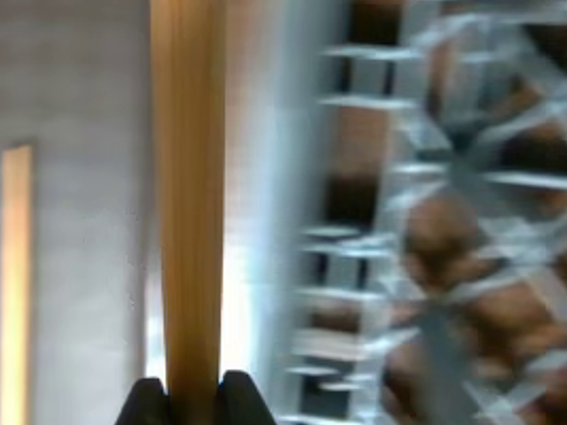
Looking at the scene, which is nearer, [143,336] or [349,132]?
[349,132]

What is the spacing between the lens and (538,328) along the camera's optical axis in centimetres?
25.9

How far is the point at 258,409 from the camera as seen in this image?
0.09 metres

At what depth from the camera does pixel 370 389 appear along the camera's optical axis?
10.30 inches

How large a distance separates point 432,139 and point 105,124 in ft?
0.38

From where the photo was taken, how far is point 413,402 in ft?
0.86

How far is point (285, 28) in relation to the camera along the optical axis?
0.757ft

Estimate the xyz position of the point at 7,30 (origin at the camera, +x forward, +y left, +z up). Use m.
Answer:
(0.240, 0.101, 0.067)

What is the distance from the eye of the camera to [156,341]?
0.882 feet

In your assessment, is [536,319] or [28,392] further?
[28,392]

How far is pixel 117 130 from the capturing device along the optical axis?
0.25 m

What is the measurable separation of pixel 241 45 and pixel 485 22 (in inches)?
3.10

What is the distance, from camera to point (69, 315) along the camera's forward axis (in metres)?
0.27

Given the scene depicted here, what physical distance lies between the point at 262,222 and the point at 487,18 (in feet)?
0.33

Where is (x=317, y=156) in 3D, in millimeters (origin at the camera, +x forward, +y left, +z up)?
(241, -11, 20)

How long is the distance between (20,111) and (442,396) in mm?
188

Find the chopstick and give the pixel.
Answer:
[185,122]
